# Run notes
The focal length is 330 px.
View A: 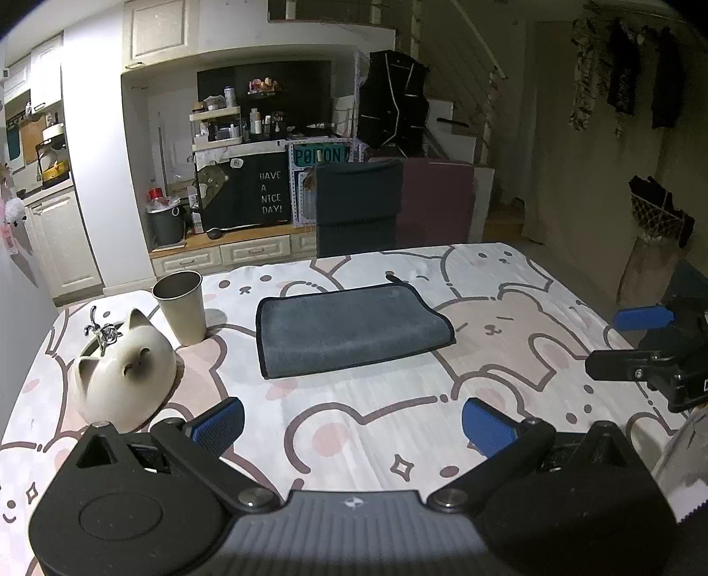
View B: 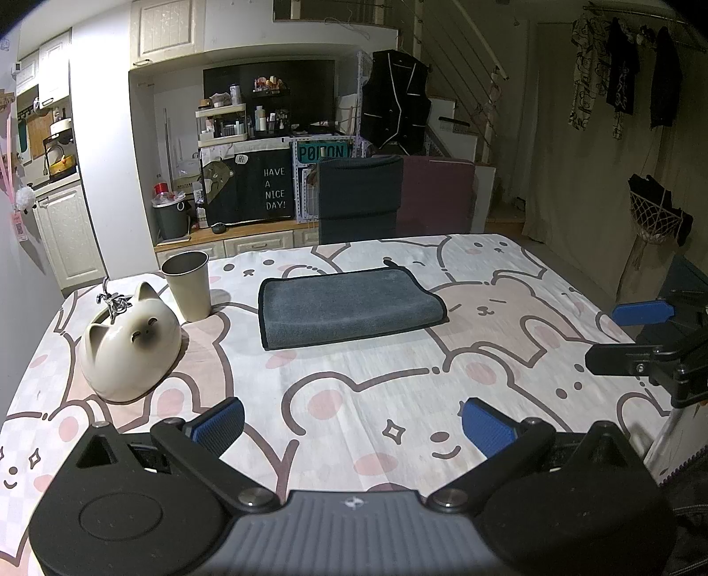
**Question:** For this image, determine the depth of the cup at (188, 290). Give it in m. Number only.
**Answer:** 0.488

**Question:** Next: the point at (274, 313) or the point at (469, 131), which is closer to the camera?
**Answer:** point at (274, 313)

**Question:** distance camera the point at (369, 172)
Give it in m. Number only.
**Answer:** 1.269

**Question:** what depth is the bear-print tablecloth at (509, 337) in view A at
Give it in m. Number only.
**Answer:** 0.540

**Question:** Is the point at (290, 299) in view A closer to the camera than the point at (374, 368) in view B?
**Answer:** No.

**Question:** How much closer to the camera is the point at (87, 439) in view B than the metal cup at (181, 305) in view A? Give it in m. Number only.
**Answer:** 0.379

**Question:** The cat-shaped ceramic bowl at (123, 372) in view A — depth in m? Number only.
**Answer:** 0.339

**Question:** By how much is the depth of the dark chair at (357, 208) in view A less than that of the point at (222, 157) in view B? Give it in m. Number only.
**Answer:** 0.532

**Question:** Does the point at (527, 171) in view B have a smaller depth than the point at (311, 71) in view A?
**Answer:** No.

